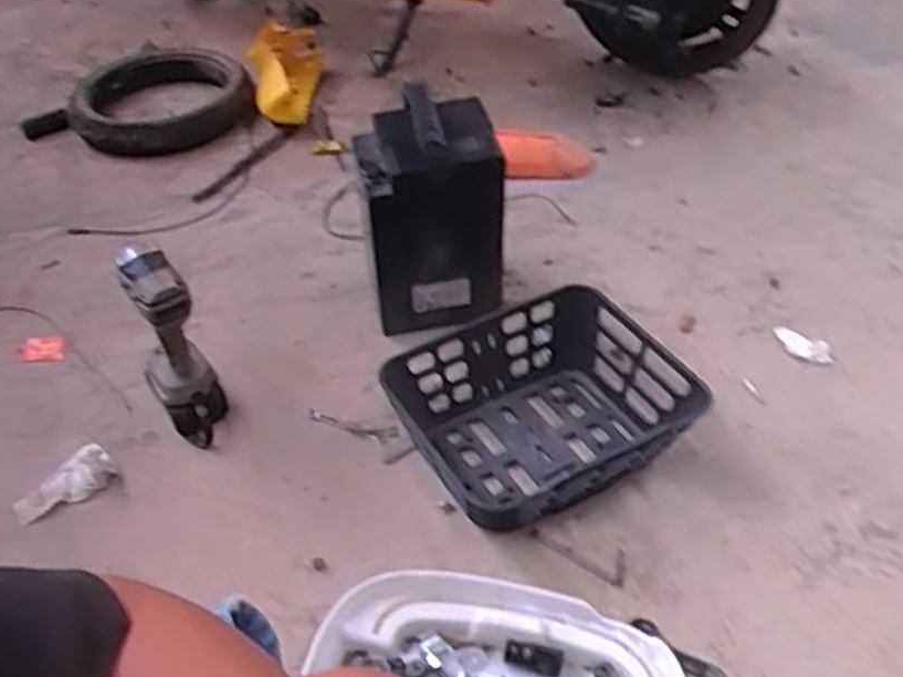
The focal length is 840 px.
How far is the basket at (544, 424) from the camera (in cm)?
103.5
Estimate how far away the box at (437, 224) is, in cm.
115.9
